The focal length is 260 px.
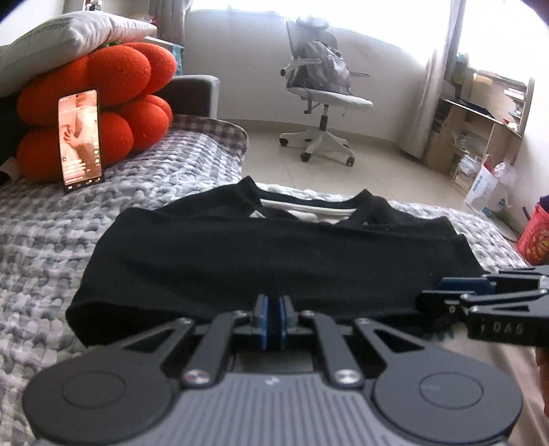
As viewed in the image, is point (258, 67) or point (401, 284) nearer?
point (401, 284)

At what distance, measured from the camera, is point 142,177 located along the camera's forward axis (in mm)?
355

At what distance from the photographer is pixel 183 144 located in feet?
1.633

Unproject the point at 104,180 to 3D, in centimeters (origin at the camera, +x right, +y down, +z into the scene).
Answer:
(-27.0, -10.0, 34.1)

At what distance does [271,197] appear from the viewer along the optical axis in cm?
28.6

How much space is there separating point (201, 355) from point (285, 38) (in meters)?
2.285

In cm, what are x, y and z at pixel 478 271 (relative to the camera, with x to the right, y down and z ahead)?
(22.0, 3.1, 20.7)

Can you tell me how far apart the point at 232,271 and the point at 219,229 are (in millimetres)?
52

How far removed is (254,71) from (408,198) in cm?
153.7

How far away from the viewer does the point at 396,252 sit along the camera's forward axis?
0.226 m

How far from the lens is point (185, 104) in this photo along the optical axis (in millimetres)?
586

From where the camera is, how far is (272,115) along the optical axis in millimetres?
2025

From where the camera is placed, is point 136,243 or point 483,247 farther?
point 483,247

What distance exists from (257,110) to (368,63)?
1111 mm

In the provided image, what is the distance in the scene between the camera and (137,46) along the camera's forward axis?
340mm

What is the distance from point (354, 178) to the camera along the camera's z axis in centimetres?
149.9

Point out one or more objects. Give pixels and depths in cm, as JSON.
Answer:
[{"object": "phone", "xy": [81, 139], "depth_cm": 29.5}, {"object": "red cushion", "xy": [113, 102], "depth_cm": 34.1}]

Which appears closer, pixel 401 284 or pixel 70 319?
pixel 70 319
